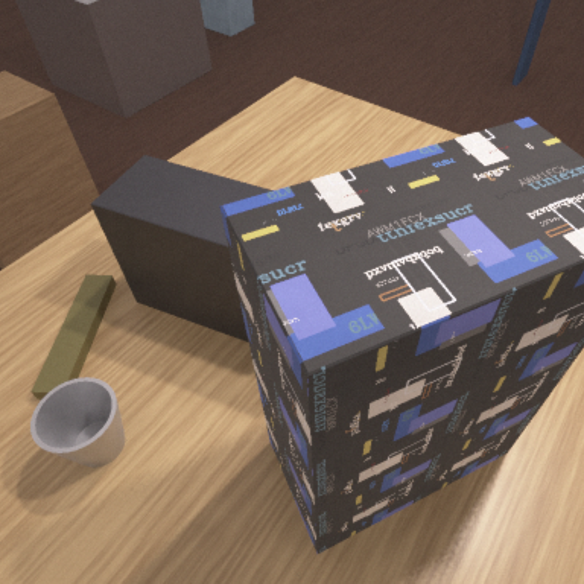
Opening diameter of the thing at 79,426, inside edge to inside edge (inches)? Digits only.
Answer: 2.0
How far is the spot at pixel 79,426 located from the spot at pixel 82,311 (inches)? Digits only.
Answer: 4.7
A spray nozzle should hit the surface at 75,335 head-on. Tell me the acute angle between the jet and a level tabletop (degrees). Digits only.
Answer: 90
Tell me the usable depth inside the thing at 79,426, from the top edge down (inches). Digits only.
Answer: 1.9
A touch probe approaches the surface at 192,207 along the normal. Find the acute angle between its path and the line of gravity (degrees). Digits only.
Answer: 0
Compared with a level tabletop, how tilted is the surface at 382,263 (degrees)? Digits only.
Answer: 0
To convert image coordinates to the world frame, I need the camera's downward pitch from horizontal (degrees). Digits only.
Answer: 50
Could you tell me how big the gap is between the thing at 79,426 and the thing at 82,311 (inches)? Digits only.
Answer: 1.3
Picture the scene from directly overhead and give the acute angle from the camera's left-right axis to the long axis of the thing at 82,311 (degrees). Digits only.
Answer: 85
